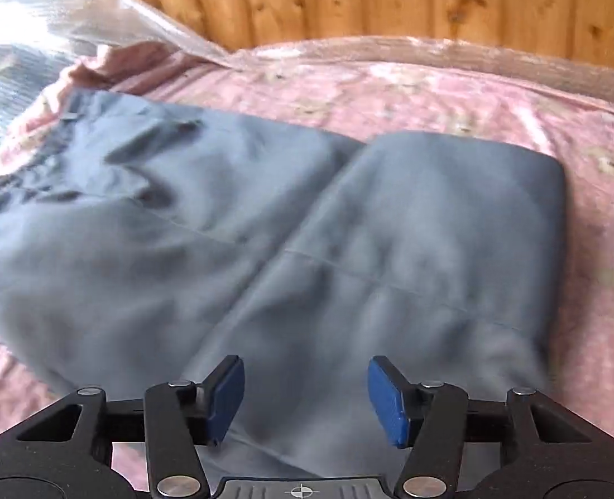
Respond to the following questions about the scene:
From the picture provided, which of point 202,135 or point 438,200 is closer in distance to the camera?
point 438,200

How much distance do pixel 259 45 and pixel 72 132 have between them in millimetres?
290

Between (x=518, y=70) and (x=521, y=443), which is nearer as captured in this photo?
(x=521, y=443)

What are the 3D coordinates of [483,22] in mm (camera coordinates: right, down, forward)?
(206, -273, 409)

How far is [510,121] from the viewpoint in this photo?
381 millimetres

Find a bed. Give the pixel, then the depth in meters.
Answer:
(604, 231), 0.251 meters

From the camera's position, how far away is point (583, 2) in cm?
33.0

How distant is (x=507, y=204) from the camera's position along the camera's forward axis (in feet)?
0.697

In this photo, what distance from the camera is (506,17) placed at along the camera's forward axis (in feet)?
1.282

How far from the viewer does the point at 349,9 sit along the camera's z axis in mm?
473

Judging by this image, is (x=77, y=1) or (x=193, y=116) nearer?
(x=193, y=116)

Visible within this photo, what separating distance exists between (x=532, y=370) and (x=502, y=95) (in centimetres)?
36.5

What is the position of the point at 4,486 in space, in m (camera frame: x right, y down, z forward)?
(-0.048, 0.036, 0.044)

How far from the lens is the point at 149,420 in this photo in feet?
0.249

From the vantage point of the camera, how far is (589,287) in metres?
0.218

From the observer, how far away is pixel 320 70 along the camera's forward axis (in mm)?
516

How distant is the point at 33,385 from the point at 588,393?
321 millimetres

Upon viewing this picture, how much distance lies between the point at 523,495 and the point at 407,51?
0.514 m
